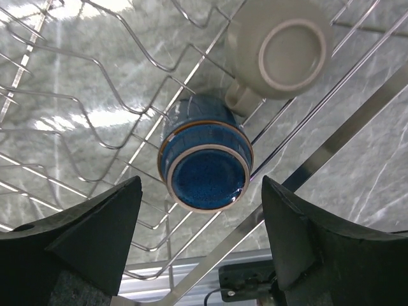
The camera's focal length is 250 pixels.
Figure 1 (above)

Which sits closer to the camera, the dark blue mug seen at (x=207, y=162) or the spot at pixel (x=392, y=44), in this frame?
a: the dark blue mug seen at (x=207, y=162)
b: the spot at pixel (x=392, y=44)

a

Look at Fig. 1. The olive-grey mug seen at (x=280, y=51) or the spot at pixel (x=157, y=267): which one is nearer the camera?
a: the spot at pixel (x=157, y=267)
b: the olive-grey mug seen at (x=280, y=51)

b

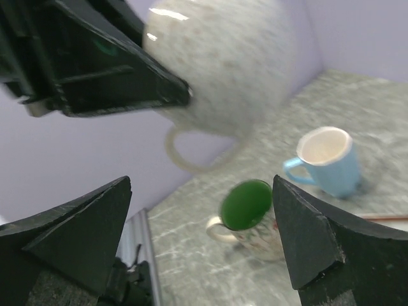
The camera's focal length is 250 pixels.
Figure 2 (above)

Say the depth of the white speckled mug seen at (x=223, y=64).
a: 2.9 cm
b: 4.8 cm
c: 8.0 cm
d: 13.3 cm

d

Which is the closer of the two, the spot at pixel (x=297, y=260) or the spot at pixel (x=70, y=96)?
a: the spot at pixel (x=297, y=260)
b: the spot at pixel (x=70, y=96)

a

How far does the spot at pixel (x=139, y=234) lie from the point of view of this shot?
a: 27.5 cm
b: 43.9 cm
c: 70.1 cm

c

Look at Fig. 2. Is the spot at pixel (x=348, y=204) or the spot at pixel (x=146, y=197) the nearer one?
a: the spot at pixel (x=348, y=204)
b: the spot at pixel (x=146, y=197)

a

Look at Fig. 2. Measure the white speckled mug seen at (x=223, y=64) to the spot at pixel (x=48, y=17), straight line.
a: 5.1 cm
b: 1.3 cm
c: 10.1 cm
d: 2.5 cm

c

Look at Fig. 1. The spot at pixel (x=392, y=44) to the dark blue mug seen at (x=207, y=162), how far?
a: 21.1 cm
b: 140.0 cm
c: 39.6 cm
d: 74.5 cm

a

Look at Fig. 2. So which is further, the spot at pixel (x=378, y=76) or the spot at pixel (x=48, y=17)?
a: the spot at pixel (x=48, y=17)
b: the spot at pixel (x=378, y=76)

b

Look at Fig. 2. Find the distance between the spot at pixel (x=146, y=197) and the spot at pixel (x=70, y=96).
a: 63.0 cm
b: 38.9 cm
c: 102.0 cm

a

